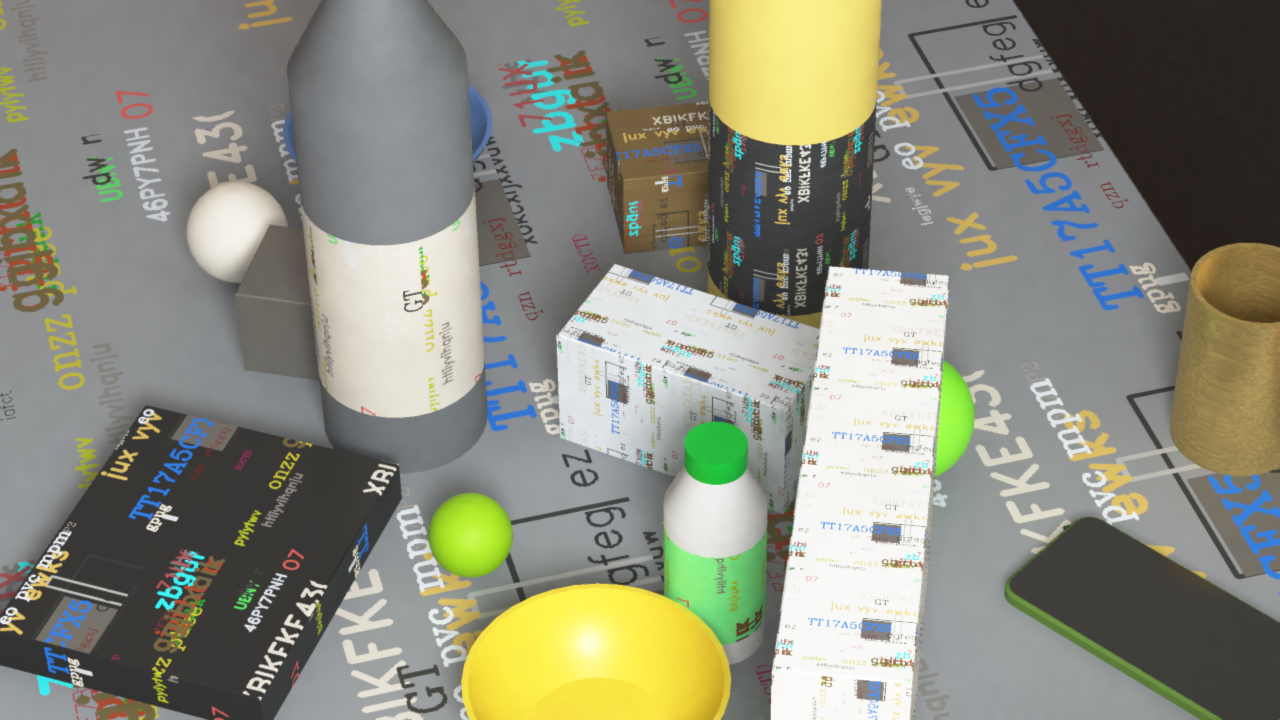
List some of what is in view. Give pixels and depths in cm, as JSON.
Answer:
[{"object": "ball", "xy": [231, 228], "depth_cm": 169.3}]

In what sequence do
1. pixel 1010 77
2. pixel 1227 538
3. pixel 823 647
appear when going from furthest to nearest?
pixel 1010 77 → pixel 1227 538 → pixel 823 647

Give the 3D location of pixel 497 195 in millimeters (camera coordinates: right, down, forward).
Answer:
(-83, -96, 1790)

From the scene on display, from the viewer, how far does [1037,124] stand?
1836mm

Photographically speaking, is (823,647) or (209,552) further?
(209,552)

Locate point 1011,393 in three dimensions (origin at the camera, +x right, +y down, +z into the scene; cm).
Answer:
(20.1, 1.8, 165.5)

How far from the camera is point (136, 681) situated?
58.34 inches

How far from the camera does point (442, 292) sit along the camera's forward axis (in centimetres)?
154.3

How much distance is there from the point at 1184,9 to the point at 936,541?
0.81 meters

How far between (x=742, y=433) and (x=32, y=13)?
0.70m

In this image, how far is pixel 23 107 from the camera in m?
1.86

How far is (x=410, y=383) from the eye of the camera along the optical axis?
5.156 ft

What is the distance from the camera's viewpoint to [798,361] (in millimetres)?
1565

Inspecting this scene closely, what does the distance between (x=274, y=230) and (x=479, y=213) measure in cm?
14.6

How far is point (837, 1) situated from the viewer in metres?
1.52

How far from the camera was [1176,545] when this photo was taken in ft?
5.14

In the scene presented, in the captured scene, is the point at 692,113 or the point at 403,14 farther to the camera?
the point at 692,113

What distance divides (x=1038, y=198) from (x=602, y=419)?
33.2 centimetres
